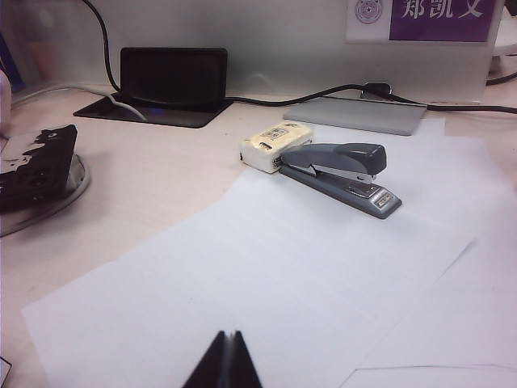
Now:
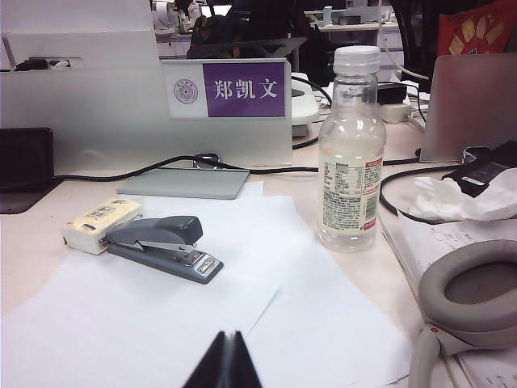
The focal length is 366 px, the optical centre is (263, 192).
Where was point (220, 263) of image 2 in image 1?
[398, 200]
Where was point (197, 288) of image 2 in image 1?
[373, 222]
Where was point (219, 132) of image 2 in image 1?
[397, 59]
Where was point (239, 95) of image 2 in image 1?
[432, 14]
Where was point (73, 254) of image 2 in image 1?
[247, 170]
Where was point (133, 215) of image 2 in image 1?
[304, 140]
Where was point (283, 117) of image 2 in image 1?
[485, 43]
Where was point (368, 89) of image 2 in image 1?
out of view
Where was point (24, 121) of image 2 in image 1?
[203, 41]
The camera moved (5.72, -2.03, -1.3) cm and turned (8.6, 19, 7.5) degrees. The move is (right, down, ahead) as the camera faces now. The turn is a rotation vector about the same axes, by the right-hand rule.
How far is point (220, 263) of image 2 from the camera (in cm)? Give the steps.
Match in image 1: (398, 200)
Lens distortion: small
Without the rotation = (398, 200) rotated by (-8.6, -19, -7.5) degrees = (275, 244)
Disparity in x = 275 − 220 = 55 px
Pixels from centre = 275 − 263 = 12 px
Depth = (focal length × move right − pixels from centre × move ahead) ÷ disparity = (366 × 5.72 − 12 × (-1.3)) ÷ 55 = (2093.52 − (-15.6)) ÷ 55 = 2109.12 ÷ 55 = 38.3 cm
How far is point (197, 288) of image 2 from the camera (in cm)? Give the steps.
Match in image 1: (373, 222)
Lens distortion: small
Without the rotation = (373, 222) rotated by (-8.6, -19, -7.5) degrees = (256, 270)
Disparity in x = 256 − 197 = 59 px
Pixels from centre = 256 − 263 = -7 px
Depth = (focal length × move right − pixels from centre × move ahead) ÷ disparity = (366 × 5.72 − (-7) × (-1.3)) ÷ 59 = (2093.52 − 9.1) ÷ 59 = 2084.42 ÷ 59 = 35.3 cm
